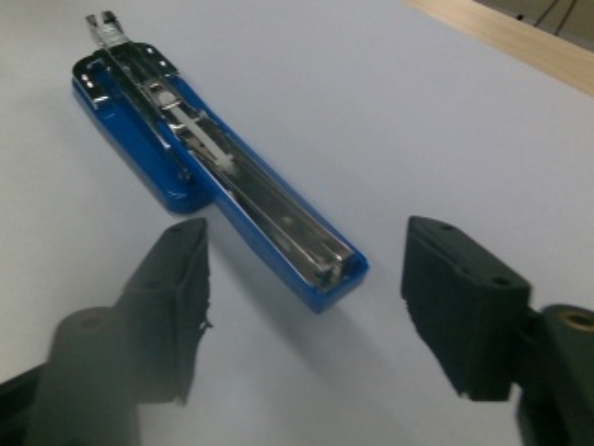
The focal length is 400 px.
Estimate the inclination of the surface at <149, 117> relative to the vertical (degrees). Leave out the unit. 23
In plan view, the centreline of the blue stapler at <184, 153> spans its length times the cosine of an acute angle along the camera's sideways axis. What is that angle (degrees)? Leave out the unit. 49
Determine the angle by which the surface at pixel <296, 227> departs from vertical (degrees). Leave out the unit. 79
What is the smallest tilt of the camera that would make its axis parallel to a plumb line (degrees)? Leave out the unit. 37
